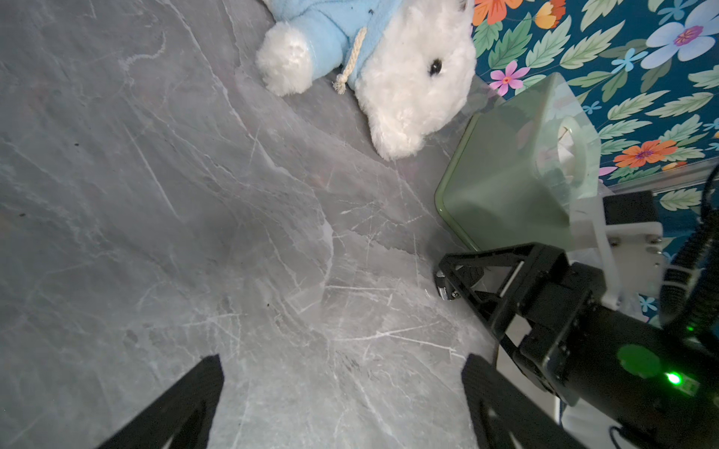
Sideways distance, fingertips to the blue hoodie at <330, 21>? In cm, please. Leave out the unit. Positive means right.
-1.3
In the gripper's camera frame: up or down to point at the blue hoodie at <330, 21>?
up
